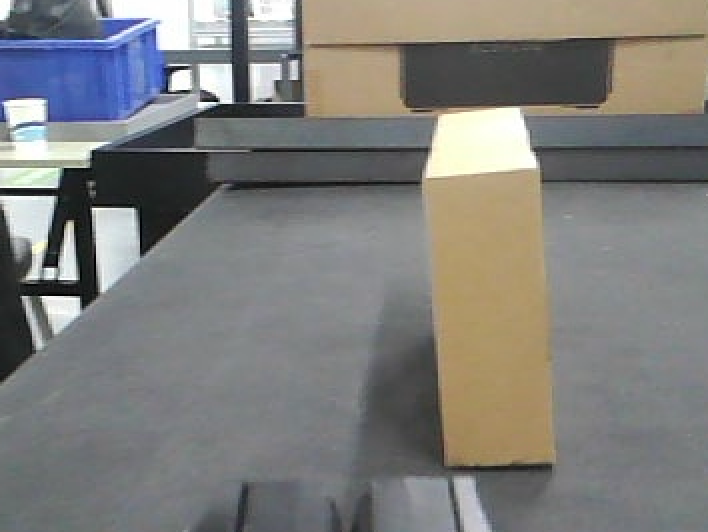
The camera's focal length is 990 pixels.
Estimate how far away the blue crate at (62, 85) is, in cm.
173.2
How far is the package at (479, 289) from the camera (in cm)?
45.6
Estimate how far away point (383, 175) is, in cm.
114.3
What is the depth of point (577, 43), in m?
1.112
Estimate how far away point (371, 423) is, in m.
0.541
